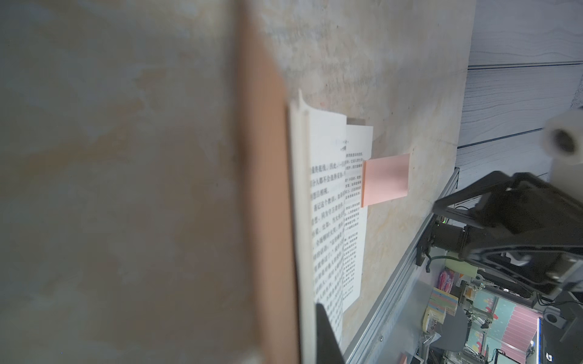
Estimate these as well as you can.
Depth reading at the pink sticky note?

I'd say 0.228 m.

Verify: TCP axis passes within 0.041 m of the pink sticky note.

No.

